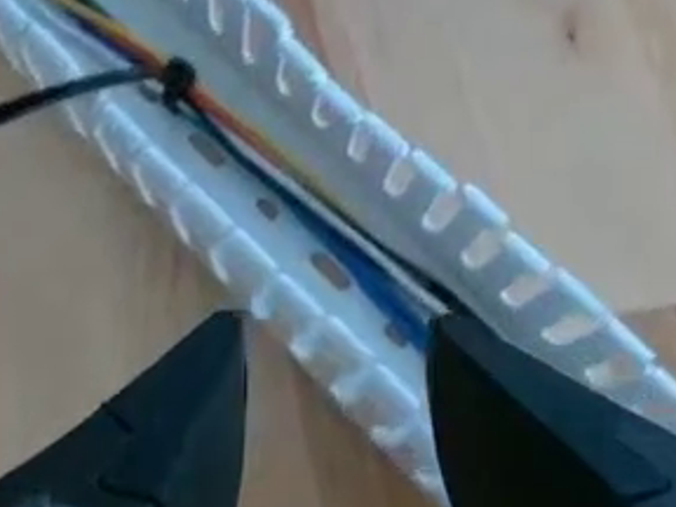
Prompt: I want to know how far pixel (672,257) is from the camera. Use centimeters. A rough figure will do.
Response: 23cm

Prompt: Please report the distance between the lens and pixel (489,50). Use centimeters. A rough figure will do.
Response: 25cm

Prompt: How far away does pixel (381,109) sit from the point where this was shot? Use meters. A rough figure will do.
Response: 0.23m

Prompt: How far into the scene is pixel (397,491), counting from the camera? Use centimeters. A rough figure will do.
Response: 20cm

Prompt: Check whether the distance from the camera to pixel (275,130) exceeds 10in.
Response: no

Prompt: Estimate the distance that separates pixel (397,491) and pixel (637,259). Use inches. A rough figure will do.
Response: 4in

